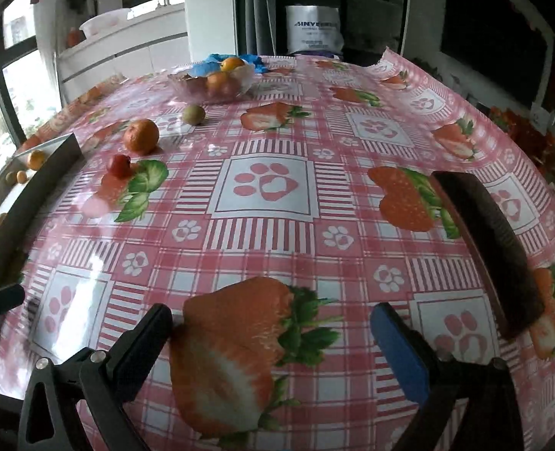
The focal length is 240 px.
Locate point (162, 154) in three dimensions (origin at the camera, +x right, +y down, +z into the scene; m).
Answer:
(-0.113, -0.071, 0.206)

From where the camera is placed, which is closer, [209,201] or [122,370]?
[122,370]

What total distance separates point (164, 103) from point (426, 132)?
0.399 m

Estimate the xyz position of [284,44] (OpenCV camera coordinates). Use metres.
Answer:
(0.049, -1.013, 1.030)

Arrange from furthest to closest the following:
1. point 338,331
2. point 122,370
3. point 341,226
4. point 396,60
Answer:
point 396,60 → point 341,226 → point 338,331 → point 122,370

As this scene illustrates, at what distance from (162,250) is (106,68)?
5.784 feet

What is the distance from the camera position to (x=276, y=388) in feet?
0.283

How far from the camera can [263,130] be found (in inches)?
8.99

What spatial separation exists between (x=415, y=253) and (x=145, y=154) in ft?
0.844

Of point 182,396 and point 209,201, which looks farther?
point 209,201

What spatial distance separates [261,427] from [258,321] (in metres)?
0.053

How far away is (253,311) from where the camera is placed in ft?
0.363

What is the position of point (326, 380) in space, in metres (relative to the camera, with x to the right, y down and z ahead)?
(0.024, 0.071, 0.090)

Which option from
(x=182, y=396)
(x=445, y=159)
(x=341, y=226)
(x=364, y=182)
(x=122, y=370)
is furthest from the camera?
(x=445, y=159)

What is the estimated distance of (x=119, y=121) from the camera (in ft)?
0.939

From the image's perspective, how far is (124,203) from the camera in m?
0.163

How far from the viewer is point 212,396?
82mm

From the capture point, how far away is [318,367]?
0.308 ft

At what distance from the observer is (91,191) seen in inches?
6.90

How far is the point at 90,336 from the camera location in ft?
0.307

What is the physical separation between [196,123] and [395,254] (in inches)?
9.42

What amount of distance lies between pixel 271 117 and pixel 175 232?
0.589 ft

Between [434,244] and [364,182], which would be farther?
[364,182]
